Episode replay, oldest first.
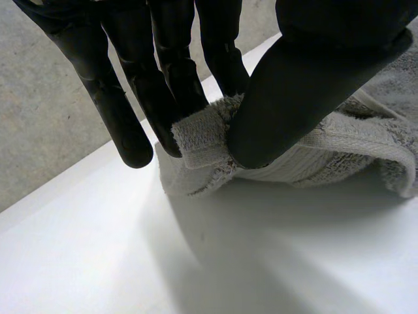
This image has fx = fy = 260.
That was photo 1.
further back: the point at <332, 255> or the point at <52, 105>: The point at <52, 105>.
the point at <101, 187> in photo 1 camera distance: 0.42 metres.
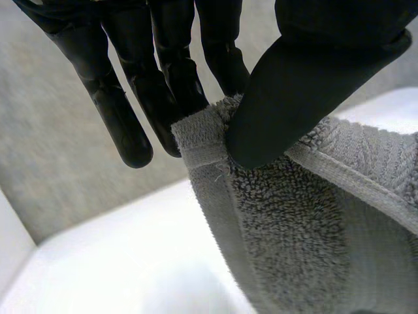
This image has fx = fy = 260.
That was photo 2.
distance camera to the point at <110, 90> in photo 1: 0.13 metres.
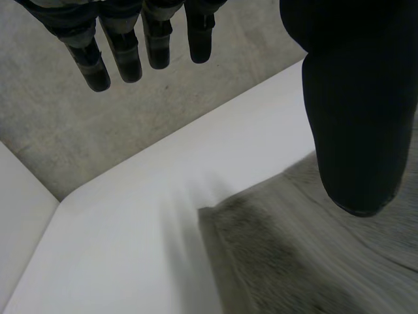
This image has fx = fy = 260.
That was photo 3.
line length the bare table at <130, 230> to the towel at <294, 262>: 0.23 metres.
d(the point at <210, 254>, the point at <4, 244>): 0.36 metres.
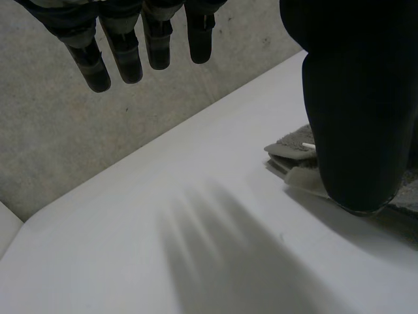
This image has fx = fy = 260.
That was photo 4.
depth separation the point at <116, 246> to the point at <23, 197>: 0.29 metres.
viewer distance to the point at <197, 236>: 0.26 metres.
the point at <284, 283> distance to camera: 0.17 metres.
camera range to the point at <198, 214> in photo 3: 0.30 metres.
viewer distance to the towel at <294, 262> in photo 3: 0.19 metres.
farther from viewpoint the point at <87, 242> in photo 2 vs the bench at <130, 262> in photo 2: The point at <87, 242> in photo 2.
